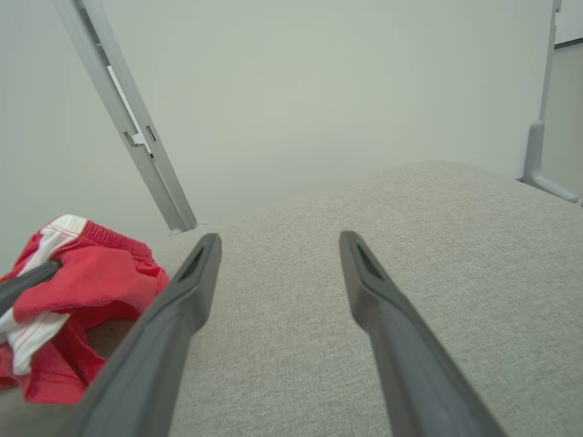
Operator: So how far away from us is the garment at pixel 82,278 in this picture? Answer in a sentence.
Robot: The depth is 0.183 m.
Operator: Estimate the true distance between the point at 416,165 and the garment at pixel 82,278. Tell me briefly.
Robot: About 0.470 m apart.
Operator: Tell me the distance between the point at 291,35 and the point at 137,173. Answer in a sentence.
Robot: It comes to 0.461 m.
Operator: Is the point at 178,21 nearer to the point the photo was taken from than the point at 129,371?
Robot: nope
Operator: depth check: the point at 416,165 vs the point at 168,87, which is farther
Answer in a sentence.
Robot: It would be the point at 168,87.
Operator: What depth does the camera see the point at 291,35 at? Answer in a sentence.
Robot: The point at 291,35 sits about 0.615 m away.
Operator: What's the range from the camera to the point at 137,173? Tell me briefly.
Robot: Approximately 0.688 m.
